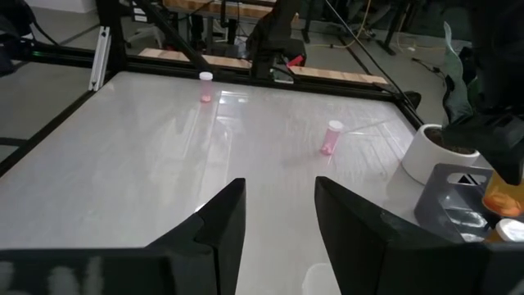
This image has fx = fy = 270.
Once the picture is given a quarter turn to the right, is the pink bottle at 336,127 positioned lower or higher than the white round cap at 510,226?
higher
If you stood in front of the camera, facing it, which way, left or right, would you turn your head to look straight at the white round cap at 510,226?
left
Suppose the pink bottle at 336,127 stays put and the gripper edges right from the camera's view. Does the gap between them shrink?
yes
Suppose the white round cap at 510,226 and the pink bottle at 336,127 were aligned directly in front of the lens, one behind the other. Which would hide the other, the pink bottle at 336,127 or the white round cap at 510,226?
the white round cap
